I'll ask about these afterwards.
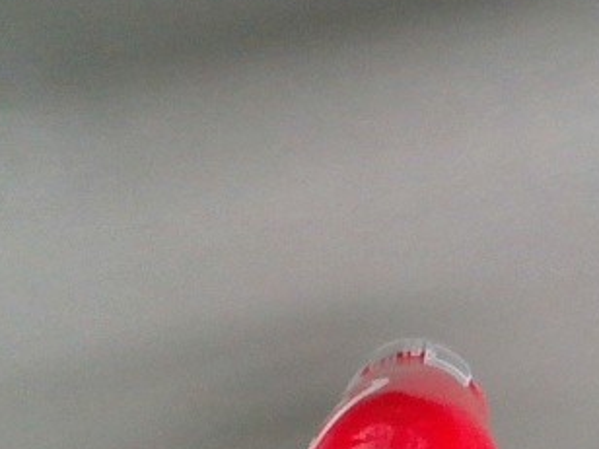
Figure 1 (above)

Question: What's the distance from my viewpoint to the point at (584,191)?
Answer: about 502 millimeters

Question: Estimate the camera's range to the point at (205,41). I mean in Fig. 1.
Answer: about 530 millimeters

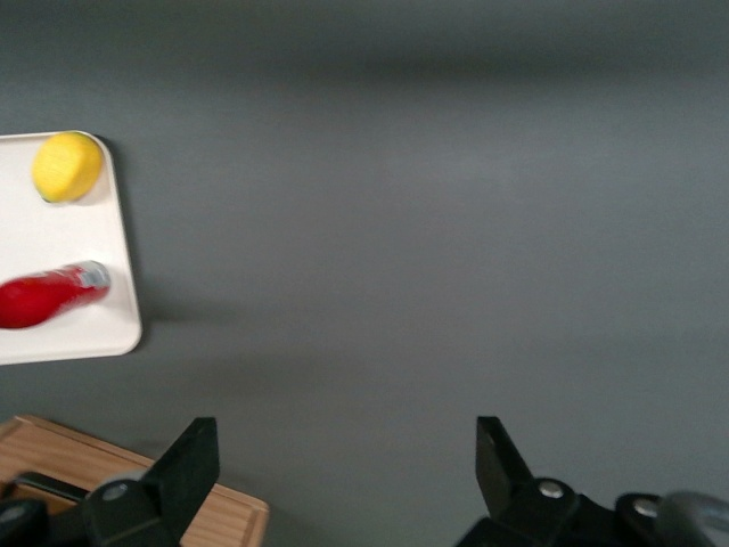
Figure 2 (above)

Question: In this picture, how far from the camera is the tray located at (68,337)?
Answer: about 531 millimeters

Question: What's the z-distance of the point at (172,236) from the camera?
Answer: about 517 millimeters

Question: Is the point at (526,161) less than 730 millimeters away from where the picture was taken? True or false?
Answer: true

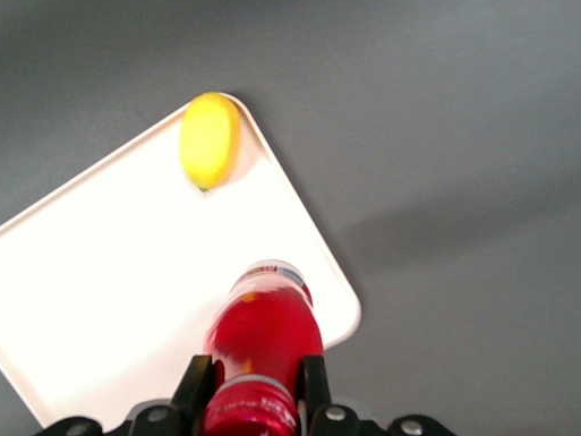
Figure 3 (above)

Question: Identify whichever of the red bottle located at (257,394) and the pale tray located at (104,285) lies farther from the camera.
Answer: the pale tray

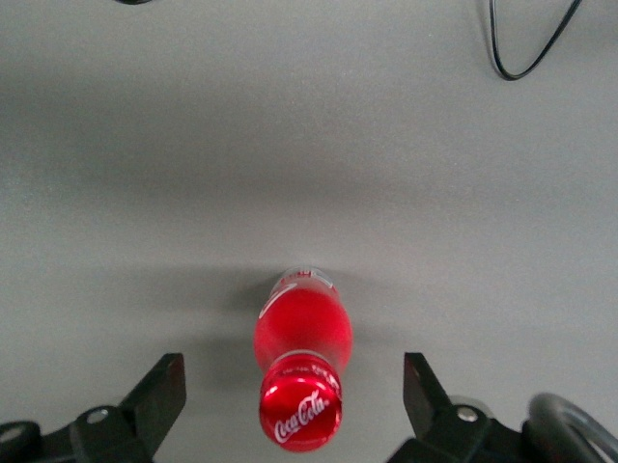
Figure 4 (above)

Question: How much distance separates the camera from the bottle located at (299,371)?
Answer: about 116 millimeters

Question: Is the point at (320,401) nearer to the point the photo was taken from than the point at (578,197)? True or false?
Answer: true

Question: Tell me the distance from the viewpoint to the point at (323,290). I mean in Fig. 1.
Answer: about 537 millimeters

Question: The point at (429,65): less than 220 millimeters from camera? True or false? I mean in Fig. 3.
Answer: false

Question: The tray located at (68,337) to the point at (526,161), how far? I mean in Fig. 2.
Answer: about 593 millimeters

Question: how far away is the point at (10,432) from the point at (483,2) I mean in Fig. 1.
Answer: about 459 millimeters

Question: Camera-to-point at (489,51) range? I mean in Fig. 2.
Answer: about 497 millimeters

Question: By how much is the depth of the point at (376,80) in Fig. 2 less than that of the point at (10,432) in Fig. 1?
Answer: 87 millimeters

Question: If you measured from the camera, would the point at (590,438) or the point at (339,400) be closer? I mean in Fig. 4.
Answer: the point at (339,400)

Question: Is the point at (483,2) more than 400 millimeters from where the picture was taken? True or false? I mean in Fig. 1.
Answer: true

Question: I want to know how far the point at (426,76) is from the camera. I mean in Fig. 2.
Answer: about 499 millimeters

